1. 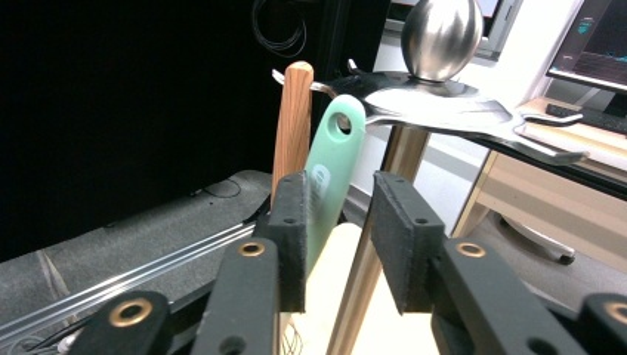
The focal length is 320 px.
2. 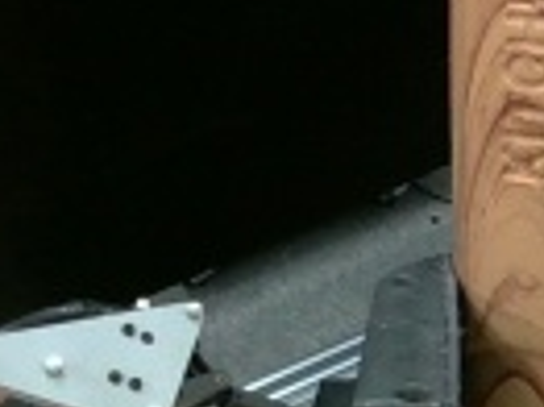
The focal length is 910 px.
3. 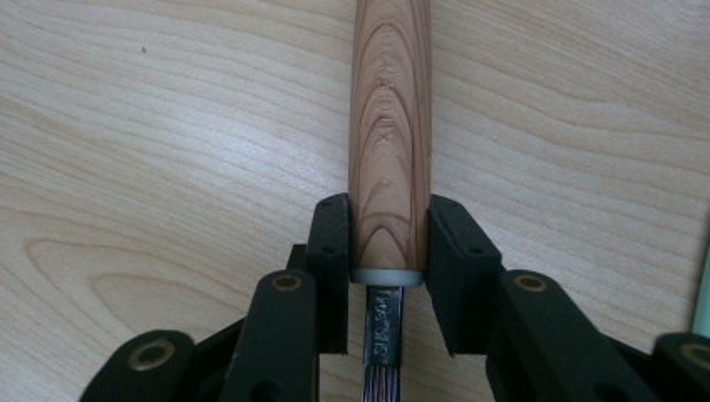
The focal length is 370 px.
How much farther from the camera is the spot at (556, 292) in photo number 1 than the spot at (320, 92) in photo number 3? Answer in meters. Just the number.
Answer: 1.316
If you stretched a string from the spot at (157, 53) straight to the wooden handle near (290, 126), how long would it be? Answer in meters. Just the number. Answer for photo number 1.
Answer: 1.168
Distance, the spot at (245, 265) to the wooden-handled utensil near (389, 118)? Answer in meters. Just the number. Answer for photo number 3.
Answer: 0.071
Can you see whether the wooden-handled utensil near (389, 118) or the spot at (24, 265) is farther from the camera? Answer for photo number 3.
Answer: spot at (24, 265)
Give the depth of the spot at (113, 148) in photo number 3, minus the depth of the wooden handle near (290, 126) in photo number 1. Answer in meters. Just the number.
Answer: -0.031
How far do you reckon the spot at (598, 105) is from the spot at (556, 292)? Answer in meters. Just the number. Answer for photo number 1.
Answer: 0.923
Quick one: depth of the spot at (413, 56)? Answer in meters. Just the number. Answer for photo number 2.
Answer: 1.548
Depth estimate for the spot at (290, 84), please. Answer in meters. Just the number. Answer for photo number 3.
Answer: 0.134
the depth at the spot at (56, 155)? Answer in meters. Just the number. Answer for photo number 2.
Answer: 1.362
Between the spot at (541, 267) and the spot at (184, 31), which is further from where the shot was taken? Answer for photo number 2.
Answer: spot at (184, 31)
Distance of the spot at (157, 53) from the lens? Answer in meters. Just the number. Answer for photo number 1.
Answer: 1.121
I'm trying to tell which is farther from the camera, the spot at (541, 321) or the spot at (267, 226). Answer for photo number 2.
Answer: spot at (267, 226)
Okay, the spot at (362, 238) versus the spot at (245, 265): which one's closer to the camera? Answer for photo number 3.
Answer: spot at (362, 238)
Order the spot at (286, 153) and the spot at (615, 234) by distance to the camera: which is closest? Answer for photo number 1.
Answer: spot at (286, 153)
